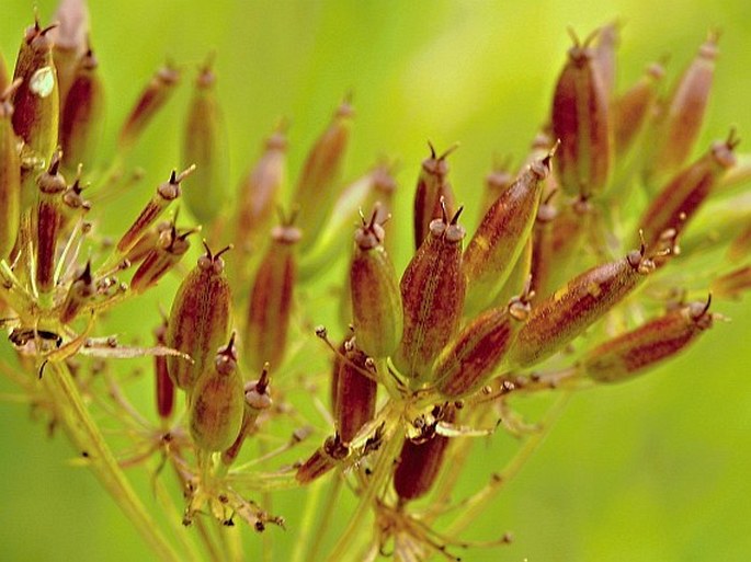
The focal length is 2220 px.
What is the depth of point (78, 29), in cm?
15.0
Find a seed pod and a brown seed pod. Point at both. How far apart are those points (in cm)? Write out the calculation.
Seed pod: pixel (35, 103), depth ≈ 12.3 cm
Brown seed pod: pixel (431, 297), depth ≈ 12.1 cm
Gap in the image plane ≈ 2.4 cm
Depth gap = 12.3 − 12.1 = 0.2 cm
Total distance = √(gap in the image plane² + depth gap²) = √(2.4² + 0.2²) = 2.4 cm
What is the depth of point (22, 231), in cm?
12.4
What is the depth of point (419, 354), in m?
0.122
